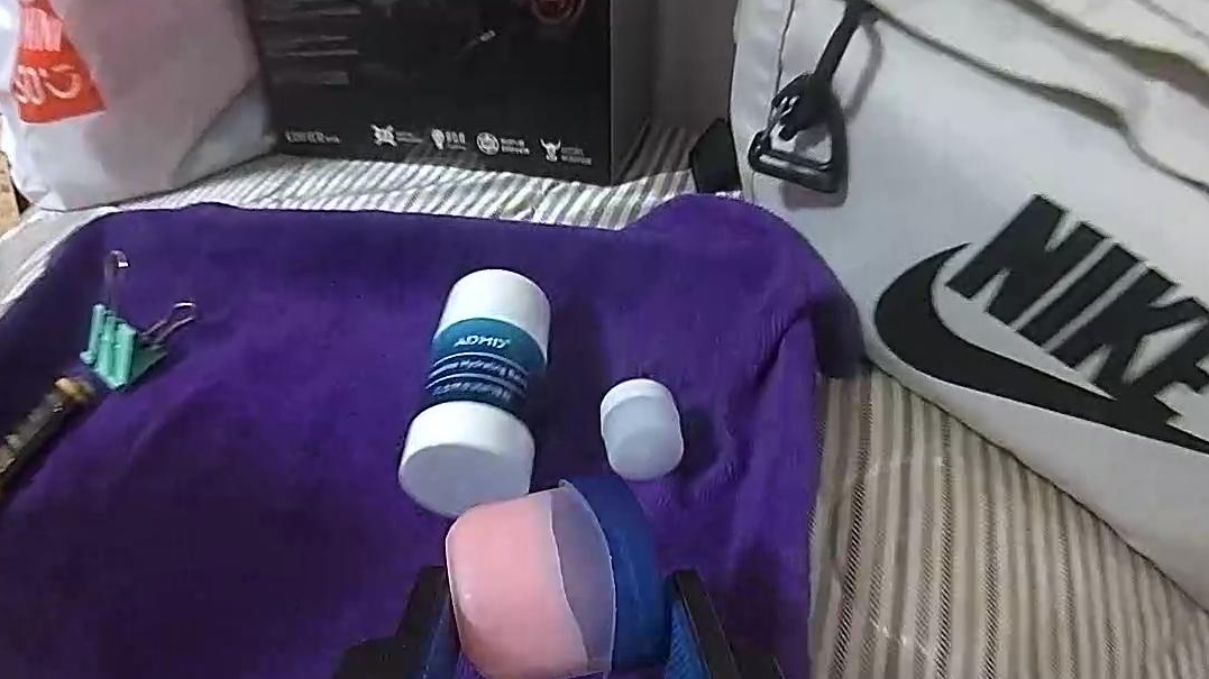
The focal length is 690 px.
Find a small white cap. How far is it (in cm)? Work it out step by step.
Position in the image: (640, 427)
Opposite edges: (635, 378), (648, 480)
Size in the image = sqrt((648 - 635)^2 + (480 - 378)^2) = 103 px
Physical size: about 3.0 cm
Depth = focal length * physical size / size in the image = 690 * 3.0 / 103 = 20.1 cm
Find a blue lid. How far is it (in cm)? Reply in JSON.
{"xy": [635, 571], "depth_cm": 11.1}
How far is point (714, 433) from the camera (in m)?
0.209
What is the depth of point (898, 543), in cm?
19.2
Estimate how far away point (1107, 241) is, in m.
0.142
